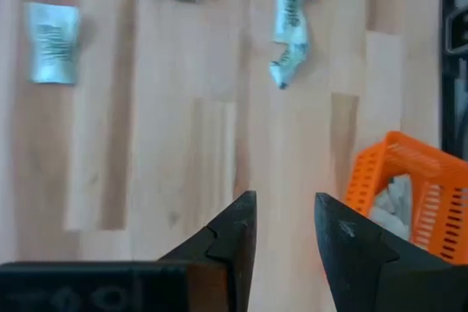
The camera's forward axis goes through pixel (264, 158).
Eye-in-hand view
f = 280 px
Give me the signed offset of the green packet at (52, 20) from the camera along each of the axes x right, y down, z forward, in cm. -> (-16.6, -10.9, 21.9)
